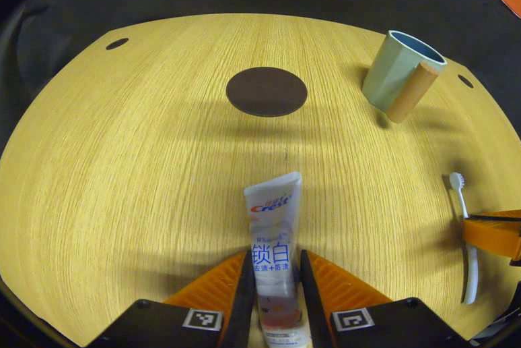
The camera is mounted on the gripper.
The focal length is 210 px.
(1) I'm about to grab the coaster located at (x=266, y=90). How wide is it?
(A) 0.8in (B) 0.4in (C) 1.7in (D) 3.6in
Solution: D
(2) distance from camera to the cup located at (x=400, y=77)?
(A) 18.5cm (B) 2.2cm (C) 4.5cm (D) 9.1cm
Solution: A
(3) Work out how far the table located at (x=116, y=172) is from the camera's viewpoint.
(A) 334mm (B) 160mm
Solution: B
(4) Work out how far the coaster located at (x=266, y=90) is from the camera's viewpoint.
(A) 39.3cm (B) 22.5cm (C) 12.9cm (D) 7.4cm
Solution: B
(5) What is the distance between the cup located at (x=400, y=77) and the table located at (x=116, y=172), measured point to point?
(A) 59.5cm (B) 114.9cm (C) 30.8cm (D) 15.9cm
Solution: C
